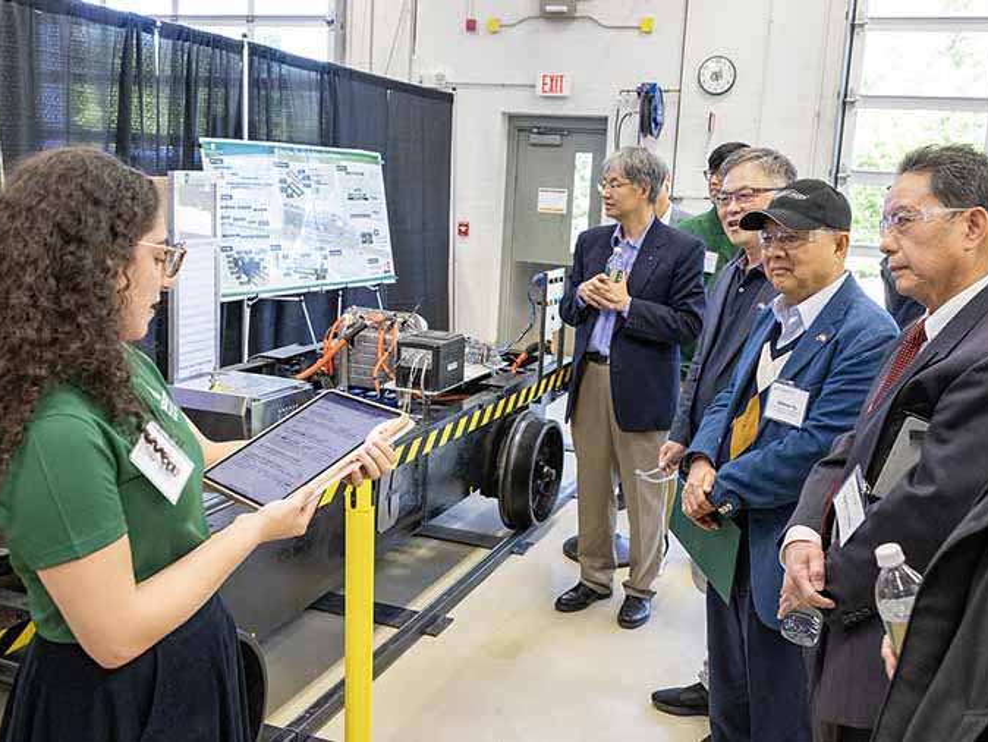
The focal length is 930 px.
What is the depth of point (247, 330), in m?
4.848
